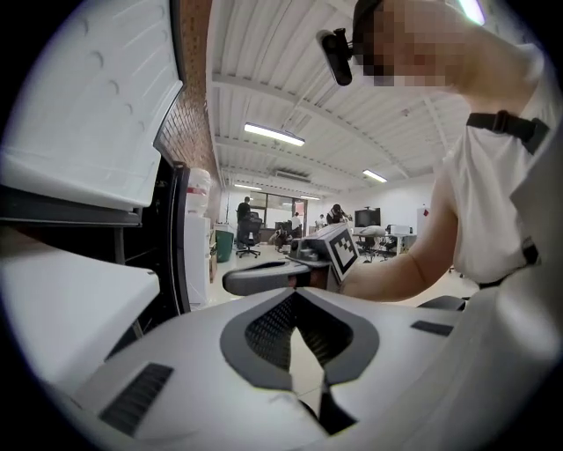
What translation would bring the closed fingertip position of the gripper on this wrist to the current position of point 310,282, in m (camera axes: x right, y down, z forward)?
(0.020, 0.029, 0.059)

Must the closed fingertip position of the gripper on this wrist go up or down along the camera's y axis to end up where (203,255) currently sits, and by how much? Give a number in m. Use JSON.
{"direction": "down", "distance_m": 0.240}

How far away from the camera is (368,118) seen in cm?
200.4

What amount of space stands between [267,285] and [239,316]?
84 mm

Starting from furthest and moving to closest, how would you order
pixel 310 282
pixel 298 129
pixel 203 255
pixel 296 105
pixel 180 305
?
1. pixel 298 129
2. pixel 296 105
3. pixel 203 255
4. pixel 180 305
5. pixel 310 282

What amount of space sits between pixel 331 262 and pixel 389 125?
3.432 metres

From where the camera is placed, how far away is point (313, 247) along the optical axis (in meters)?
0.195

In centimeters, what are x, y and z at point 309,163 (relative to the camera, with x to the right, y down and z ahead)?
(55.0, -171.3, 371.2)

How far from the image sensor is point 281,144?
3080mm

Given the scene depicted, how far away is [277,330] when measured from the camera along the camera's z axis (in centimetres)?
7.6

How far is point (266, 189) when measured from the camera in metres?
4.498

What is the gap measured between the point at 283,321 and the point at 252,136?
11.390 ft

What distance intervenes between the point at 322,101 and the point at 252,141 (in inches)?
72.72

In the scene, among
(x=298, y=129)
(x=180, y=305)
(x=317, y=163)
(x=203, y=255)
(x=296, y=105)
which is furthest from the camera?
(x=317, y=163)

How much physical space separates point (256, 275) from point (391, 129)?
3.627 m

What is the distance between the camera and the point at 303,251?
0.197m

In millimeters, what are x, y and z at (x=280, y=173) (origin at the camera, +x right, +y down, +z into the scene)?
(-339, -1599, 4226)

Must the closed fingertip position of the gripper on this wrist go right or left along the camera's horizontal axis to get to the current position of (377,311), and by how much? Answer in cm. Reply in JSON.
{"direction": "right", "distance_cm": 4.0}

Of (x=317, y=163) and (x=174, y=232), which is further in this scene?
(x=317, y=163)

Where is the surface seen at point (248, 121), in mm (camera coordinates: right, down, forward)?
(-846, -2008, 2248)

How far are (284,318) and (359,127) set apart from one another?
3384 mm

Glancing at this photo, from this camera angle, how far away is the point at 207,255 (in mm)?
1133

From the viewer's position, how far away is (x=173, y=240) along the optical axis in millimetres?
458

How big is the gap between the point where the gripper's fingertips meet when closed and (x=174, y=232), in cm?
61.6

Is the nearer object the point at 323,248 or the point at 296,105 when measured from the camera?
the point at 323,248

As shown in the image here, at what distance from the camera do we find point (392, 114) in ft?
5.674
